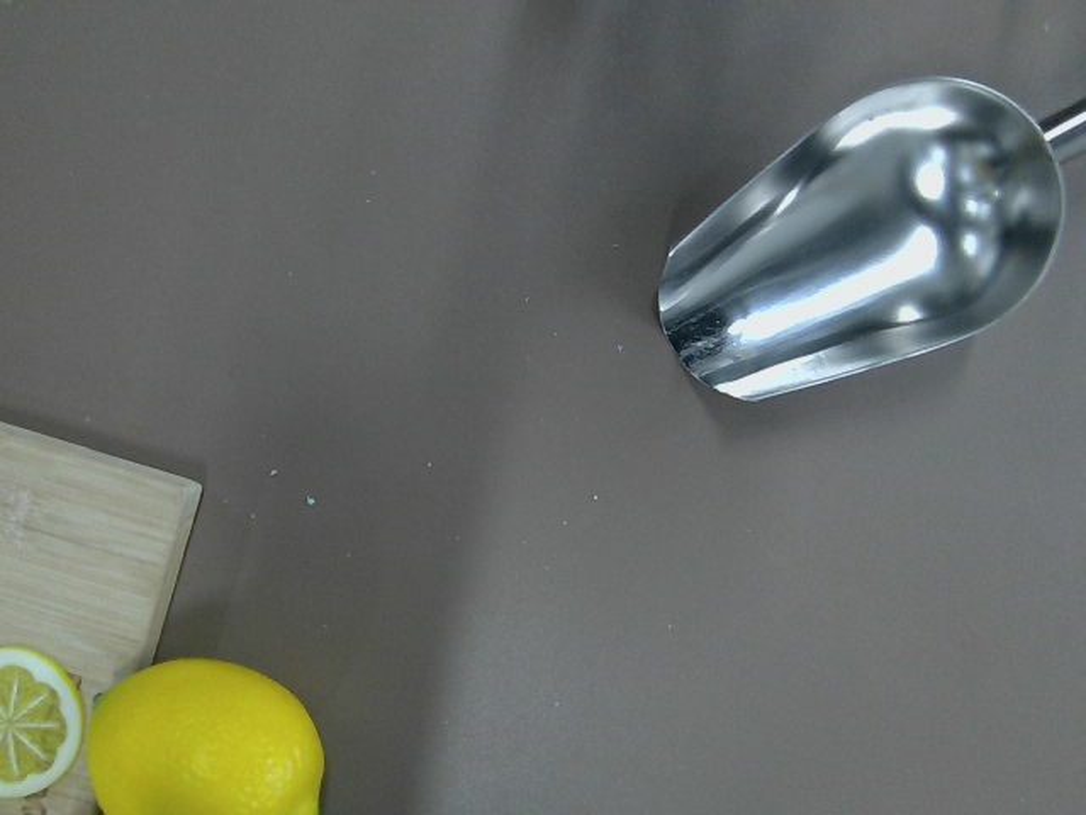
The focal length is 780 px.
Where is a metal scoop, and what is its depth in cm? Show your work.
Position in the image: (866, 236)
Edge pixels: (842, 110), (915, 356)
Size in the image = sqrt((915 - 842)**2 + (356 - 110)**2) = 257 px
True size ~ 9.7 cm
Depth = focal length * true size / size in the image = 780 * 9.7 / 257 = 29.4 cm
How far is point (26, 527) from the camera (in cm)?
31.2
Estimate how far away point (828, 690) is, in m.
0.328
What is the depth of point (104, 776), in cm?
27.5
